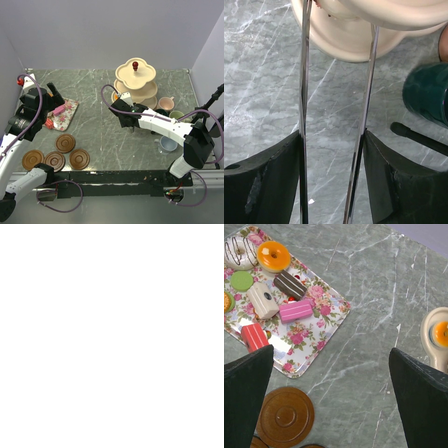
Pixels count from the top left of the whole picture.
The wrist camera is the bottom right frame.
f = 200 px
**Question:** teleop check: sideways distance from claw to the floral rectangular tray near (324, 308)? A rough figure will do.
**Answer:** Left: 3 centimeters

**Question:** What depth would a depth sensor at the camera report for the floral rectangular tray near (324, 308)? A rough figure will do.
**Answer:** 46 centimeters

